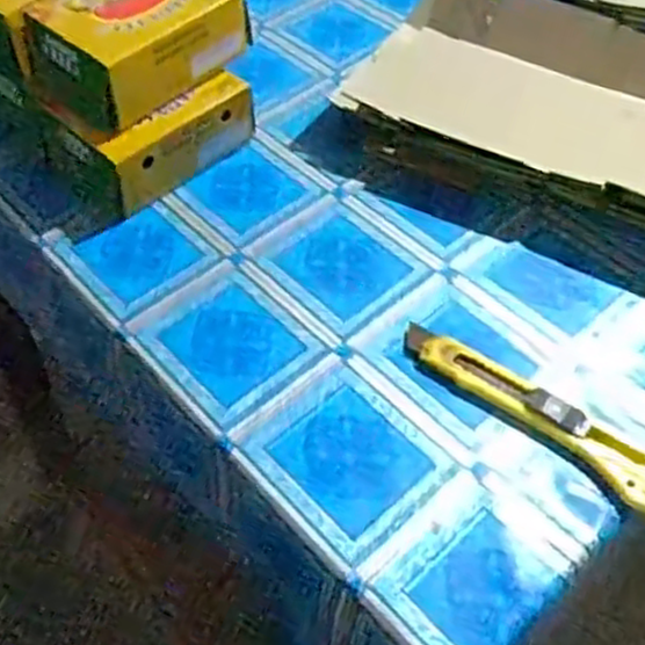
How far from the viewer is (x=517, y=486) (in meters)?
0.442

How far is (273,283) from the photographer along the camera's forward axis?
20.60 inches

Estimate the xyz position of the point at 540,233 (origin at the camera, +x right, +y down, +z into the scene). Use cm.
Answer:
(14.1, -5.8, 54.6)

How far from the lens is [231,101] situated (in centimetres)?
56.9

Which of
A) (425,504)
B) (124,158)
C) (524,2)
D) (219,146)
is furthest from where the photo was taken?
(524,2)

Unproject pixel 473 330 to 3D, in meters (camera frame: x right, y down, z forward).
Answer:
(0.091, 0.004, 0.506)

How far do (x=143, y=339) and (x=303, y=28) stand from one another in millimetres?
342

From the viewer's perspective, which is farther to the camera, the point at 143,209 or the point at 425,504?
the point at 143,209

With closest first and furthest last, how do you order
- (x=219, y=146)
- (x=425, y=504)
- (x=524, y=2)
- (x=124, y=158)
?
(x=425, y=504), (x=124, y=158), (x=219, y=146), (x=524, y=2)

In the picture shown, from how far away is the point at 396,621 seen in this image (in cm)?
40.2

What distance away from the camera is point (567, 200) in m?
0.532

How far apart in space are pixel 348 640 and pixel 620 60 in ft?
1.560

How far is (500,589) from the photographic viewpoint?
412 millimetres

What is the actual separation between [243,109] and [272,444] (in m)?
0.255

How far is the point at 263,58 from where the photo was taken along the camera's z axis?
2.143ft

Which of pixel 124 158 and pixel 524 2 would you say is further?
pixel 524 2

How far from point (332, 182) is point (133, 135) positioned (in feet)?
0.471

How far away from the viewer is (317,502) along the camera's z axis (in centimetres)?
43.6

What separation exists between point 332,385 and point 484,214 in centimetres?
16.8

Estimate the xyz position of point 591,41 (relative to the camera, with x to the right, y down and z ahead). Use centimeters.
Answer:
(20.9, -22.0, 64.5)

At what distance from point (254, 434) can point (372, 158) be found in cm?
23.2

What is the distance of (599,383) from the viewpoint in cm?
48.4
